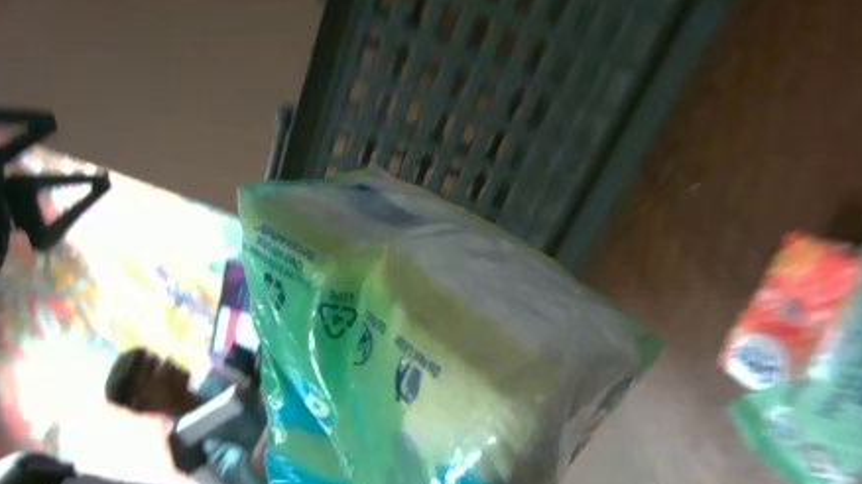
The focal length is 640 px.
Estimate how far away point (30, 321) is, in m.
3.325
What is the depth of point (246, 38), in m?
0.866
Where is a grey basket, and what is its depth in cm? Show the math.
Location: (508, 42)
Edges: (326, 5), (669, 110)
Apparent size = √((669 - 326)² + (110 - 5)²) = 359 px
Physical size ≈ 27.4 cm
Depth = focal length × physical size / apparent size = 640 × 27.4 / 359 = 48.8 cm
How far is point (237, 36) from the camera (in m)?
0.863
